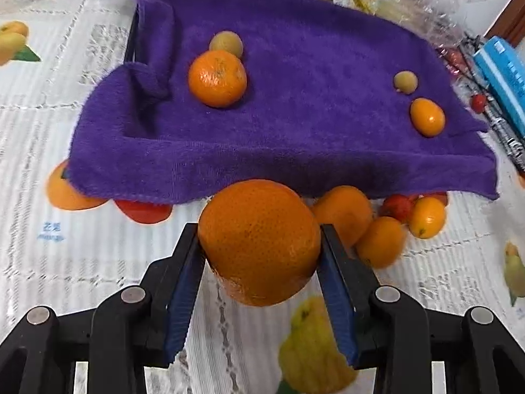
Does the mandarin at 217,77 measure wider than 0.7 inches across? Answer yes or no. Yes.
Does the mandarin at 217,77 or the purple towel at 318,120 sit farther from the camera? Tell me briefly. the purple towel
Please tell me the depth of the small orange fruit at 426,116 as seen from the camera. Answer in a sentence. It's about 11.2 inches away.
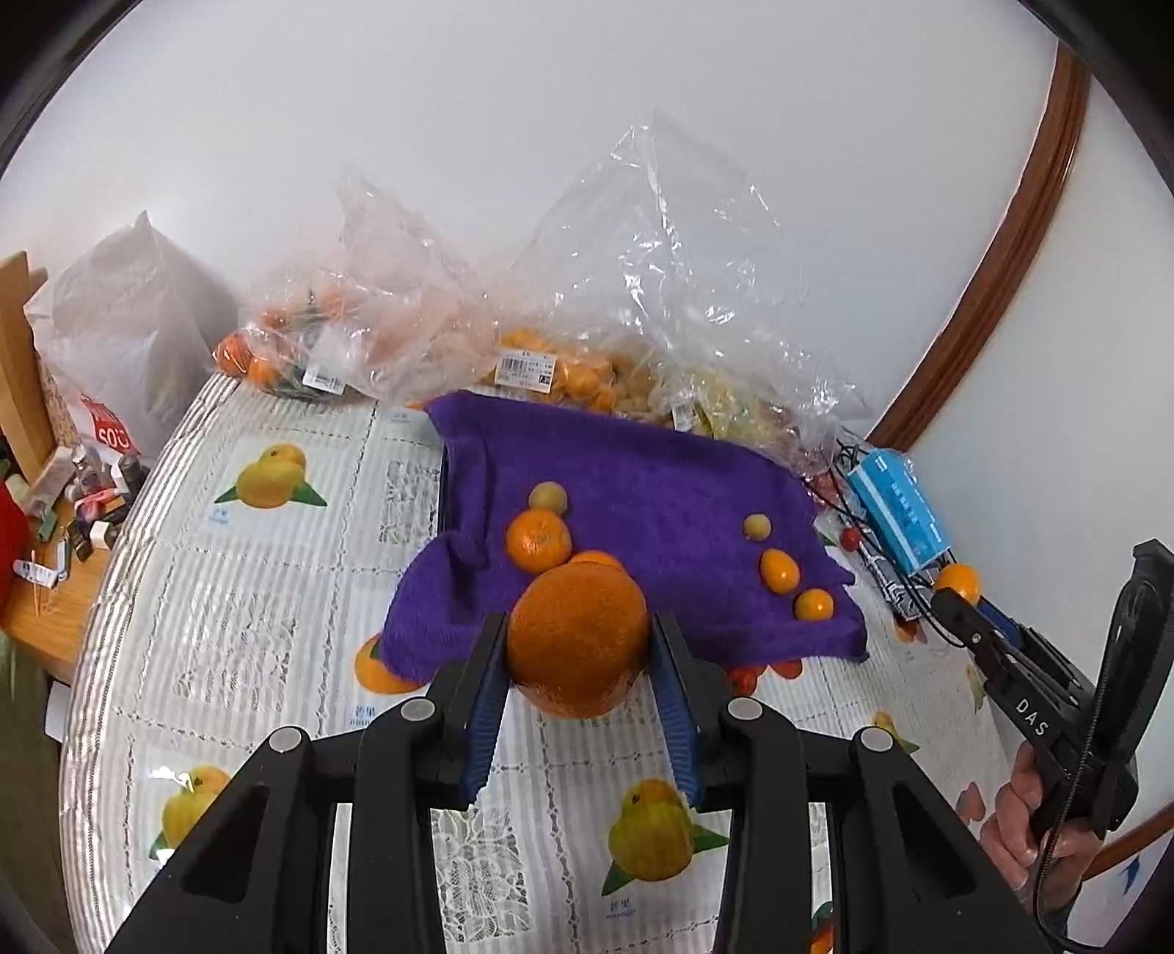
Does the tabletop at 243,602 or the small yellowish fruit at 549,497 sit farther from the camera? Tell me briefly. the small yellowish fruit
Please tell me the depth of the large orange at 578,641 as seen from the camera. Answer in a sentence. It's about 4.0 inches away.
